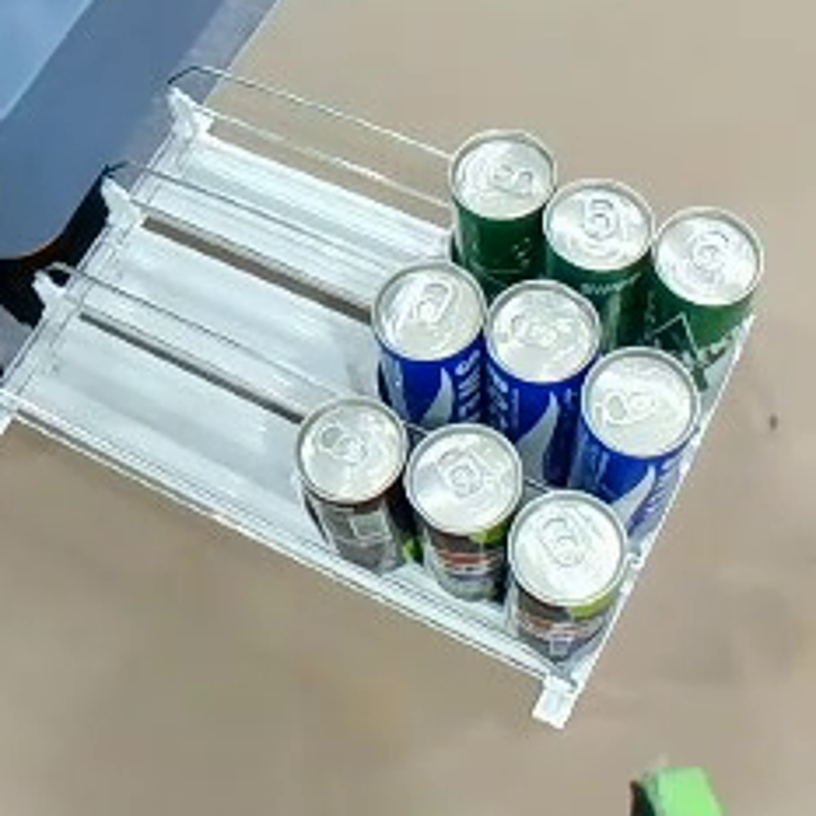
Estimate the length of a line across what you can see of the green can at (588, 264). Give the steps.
Real size ≈ 4.9 cm
Endpoints: (544, 264), (649, 264)
Size in pixels = 649 − 544 = 105 px
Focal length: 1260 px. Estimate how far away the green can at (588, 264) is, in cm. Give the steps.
Distance = focal length × real size ÷ size in pixels = 1260 × 4.9 ÷ 105 = 58.8 cm
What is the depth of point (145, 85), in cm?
53.3
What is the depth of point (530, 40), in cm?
78.6
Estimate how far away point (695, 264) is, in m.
0.550
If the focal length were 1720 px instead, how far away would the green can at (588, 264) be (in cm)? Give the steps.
Distance = focal length × real size ÷ size in pixels = 1720 × 4.9 ÷ 105 = 80.3 cm
